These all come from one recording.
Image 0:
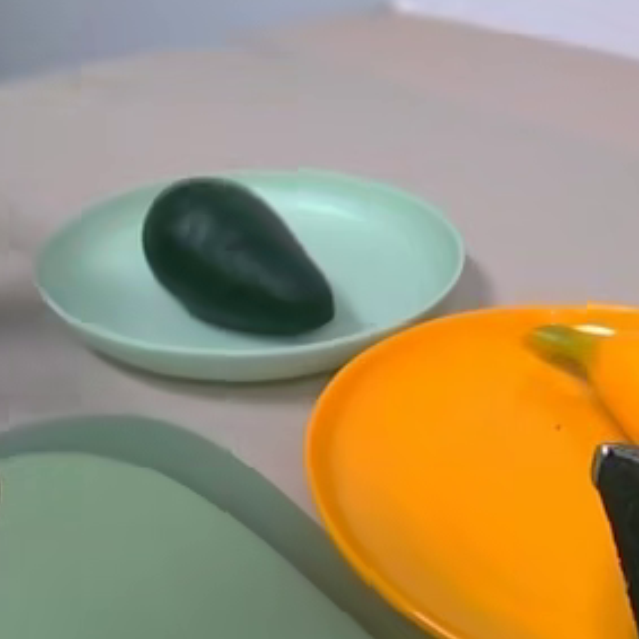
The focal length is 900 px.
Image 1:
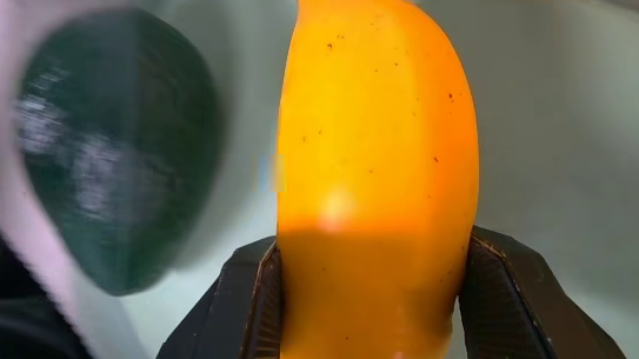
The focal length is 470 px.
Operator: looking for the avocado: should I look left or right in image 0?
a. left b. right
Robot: a
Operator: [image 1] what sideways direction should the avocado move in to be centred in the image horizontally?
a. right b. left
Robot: a
